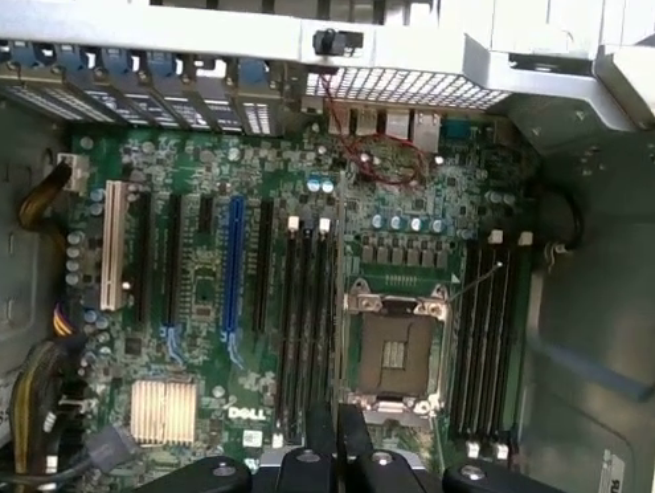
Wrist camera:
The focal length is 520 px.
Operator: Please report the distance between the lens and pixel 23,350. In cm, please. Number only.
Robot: 30.9
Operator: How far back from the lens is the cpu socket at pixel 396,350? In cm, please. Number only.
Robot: 36.8
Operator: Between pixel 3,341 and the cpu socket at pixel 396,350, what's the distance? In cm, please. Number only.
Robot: 25.1
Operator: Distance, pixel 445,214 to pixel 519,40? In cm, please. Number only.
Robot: 13.8
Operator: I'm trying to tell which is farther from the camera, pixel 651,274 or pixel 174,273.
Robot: pixel 174,273
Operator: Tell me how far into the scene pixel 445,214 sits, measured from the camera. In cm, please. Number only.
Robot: 36.7
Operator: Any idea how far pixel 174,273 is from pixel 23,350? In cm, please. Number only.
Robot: 10.5
